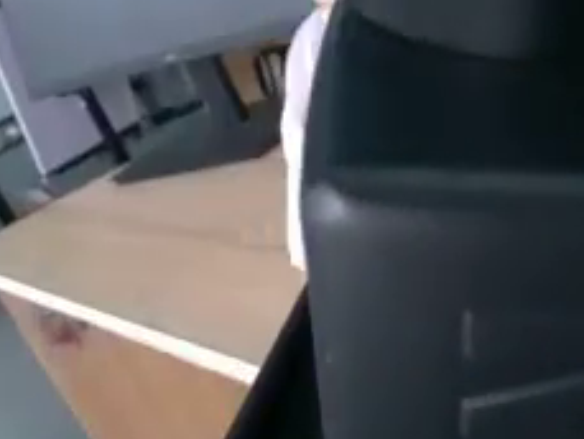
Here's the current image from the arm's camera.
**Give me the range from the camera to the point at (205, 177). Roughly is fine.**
approximately 38 in

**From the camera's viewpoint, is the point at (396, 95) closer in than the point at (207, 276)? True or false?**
true

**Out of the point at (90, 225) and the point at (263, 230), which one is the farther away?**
the point at (90, 225)

